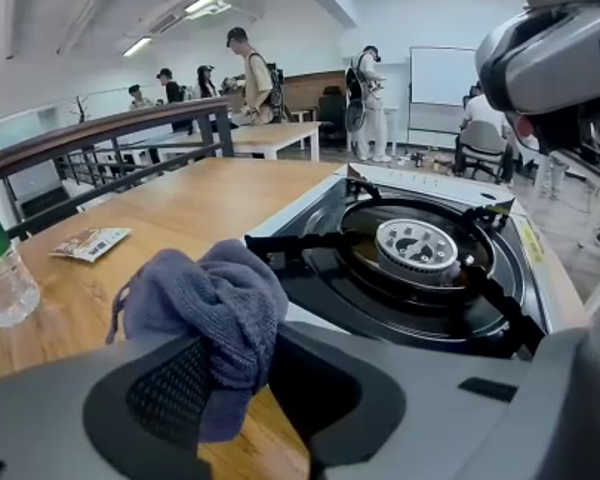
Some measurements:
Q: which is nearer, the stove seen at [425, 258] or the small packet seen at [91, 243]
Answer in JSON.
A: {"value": "stove"}
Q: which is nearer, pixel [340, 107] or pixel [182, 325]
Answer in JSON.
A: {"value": "pixel [182, 325]"}
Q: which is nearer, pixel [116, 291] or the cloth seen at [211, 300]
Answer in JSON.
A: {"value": "cloth seen at [211, 300]"}
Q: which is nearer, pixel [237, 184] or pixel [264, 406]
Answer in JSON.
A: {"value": "pixel [264, 406]"}
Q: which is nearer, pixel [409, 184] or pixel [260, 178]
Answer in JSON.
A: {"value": "pixel [409, 184]"}
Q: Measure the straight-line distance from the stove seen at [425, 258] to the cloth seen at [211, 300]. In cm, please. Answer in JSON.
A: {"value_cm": 15.8}
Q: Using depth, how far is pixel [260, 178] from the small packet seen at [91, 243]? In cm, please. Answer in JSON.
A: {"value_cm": 41.9}
